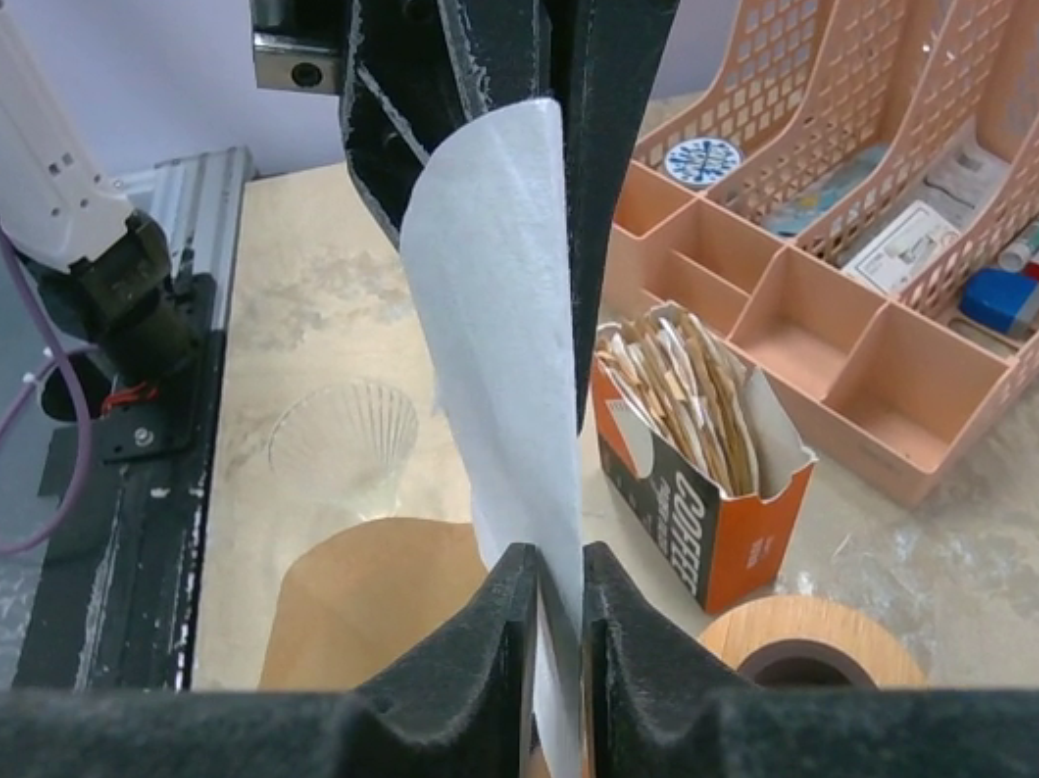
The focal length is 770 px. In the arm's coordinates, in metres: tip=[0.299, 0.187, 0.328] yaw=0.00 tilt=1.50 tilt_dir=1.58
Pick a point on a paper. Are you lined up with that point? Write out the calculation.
Paper: pixel (494, 289)
Spot straight below the gripper: (558, 556)
Error right in the picture ≈ -0.006 m
Error up in the picture ≈ 0.027 m
Picture right, in the arm's axes = (cos(yaw), sin(yaw)) = (cos(0.00), sin(0.00)) = (1.000, 0.000)
Picture up, in the arm's axes = (-sin(yaw), cos(yaw)) = (0.000, 1.000)
Move = error right · picture right + error up · picture up = -0.006 · (1.000, 0.000) + 0.027 · (0.000, 1.000) = (-0.006, 0.027) m
Target = tip + move = (0.299, 0.187) + (-0.006, 0.027) = (0.293, 0.214) m
Distance to move = √((-0.006)² + 0.027²) = 0.028 m
Lined up (within 0.02 m)? 0.028 ≥ 0.02, so no
